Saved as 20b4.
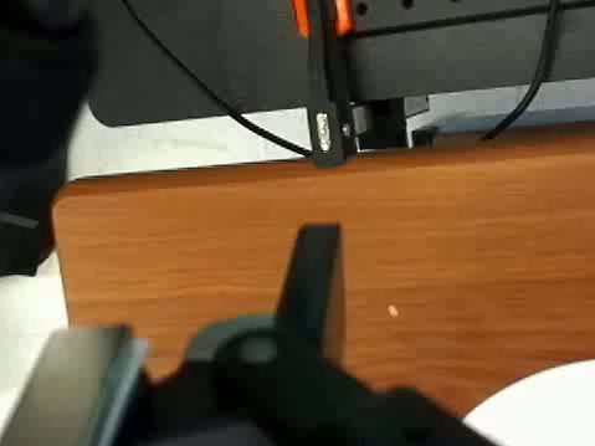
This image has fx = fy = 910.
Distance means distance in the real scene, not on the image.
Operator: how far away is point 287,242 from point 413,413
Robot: 40.7cm
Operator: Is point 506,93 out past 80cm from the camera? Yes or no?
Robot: no
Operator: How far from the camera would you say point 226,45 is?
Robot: 53.5cm
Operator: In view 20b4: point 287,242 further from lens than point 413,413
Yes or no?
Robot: yes
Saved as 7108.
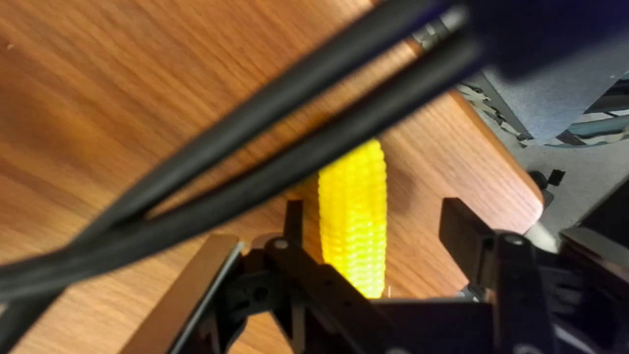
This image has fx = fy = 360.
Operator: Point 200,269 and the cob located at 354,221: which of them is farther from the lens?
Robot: the cob located at 354,221
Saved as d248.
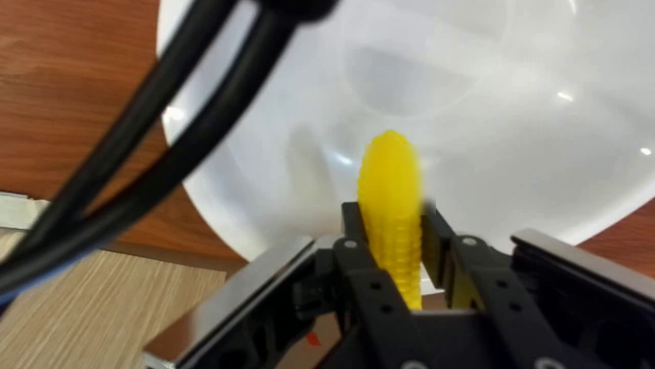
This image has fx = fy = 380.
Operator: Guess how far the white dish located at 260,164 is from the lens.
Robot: 17.7cm
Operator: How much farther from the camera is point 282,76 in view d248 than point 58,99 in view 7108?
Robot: 3.8cm
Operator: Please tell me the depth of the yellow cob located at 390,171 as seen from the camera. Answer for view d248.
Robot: 15.9cm
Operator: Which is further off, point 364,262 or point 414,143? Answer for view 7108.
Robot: point 414,143
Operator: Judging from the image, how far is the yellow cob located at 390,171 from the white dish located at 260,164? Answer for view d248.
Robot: 6.1cm
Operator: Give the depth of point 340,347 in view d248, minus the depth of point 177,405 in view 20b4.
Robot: -3.1cm
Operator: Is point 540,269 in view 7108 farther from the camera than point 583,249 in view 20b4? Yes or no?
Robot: no
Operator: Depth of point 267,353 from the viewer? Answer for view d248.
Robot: 10.0cm
